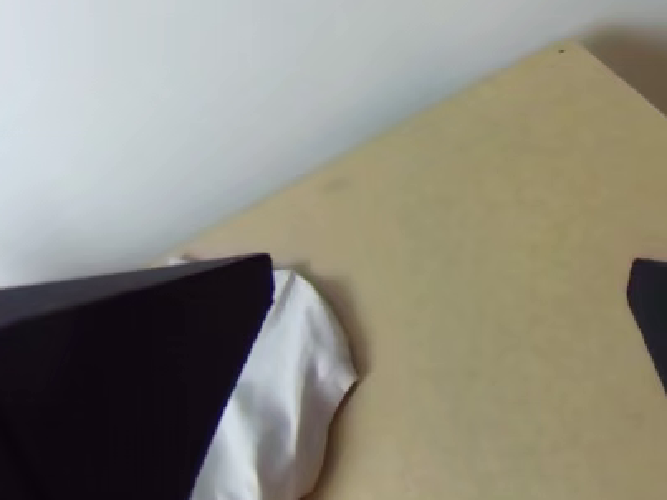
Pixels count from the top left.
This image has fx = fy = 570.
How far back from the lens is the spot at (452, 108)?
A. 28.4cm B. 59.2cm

B

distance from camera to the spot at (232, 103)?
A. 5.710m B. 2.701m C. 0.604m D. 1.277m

C

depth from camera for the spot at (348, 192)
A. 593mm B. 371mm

A

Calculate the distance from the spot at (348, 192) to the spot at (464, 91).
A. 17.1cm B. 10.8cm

A

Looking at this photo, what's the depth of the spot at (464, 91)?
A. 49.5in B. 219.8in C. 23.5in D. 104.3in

C

